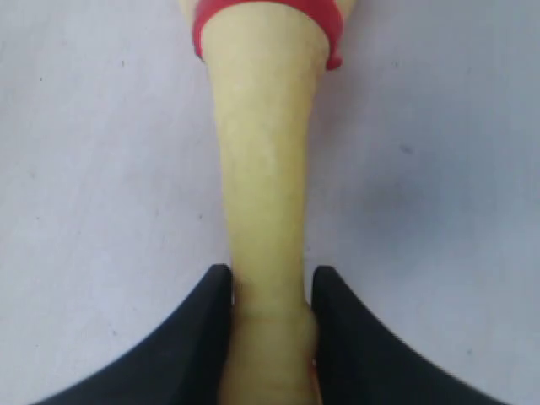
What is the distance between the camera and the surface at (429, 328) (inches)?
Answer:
6.0
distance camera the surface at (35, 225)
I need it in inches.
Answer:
7.0
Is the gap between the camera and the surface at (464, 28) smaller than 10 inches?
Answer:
yes
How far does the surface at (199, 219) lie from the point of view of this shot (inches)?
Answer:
6.7
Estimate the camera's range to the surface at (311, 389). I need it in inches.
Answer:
3.8
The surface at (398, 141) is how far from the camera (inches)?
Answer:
6.9
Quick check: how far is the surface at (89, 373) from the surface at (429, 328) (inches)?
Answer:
5.0
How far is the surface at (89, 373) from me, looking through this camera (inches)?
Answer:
6.1
